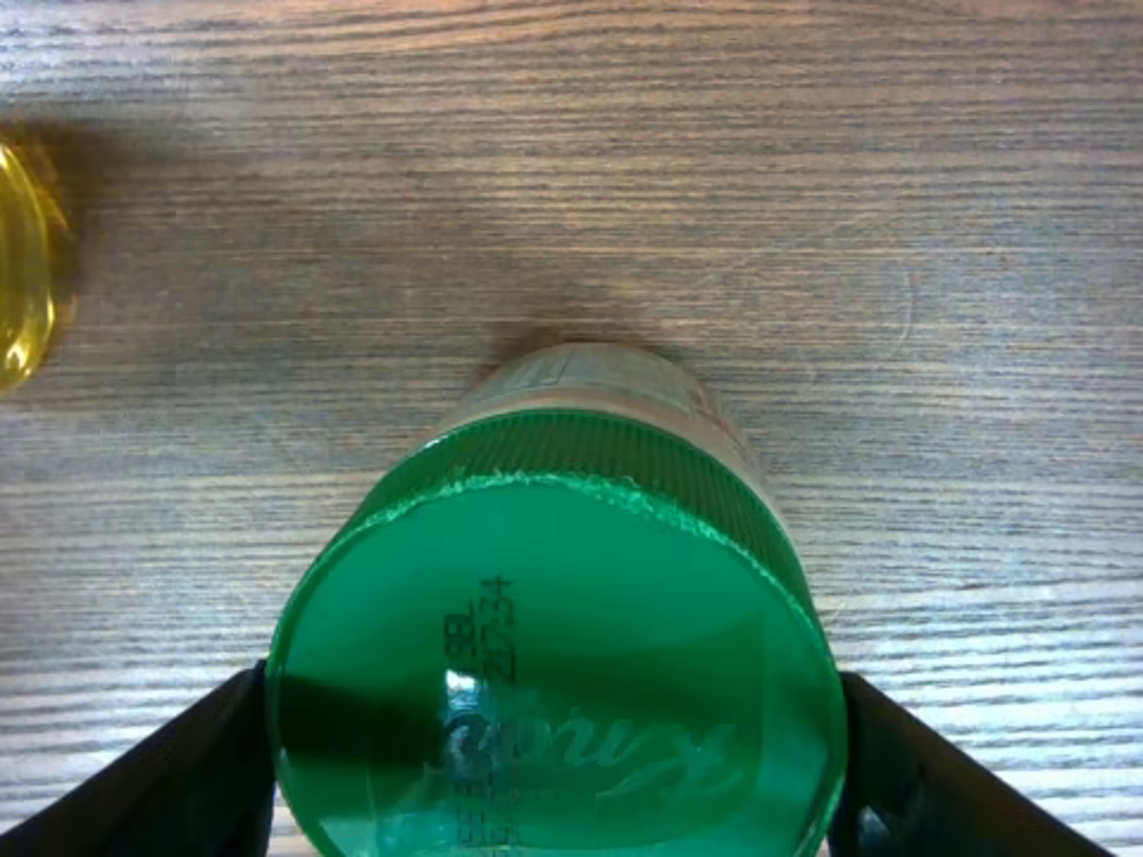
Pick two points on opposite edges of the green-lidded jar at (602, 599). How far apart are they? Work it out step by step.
True size ≈ 5.6 cm
Endpoints: (291, 599), (810, 599)
Size in the image = 810 − 291 = 519 px
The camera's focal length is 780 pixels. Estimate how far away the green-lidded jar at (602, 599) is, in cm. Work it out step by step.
Distance from the camera = focal length × true size / size in the image = 780 × 5.6 / 519 = 8.4 cm
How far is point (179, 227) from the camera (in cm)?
15.4
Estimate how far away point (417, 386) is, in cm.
16.2
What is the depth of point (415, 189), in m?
0.152
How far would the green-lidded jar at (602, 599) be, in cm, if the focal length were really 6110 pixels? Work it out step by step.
Distance from the camera = focal length × true size / size in the image = 6110 × 5.6 / 519 = 65.9 cm
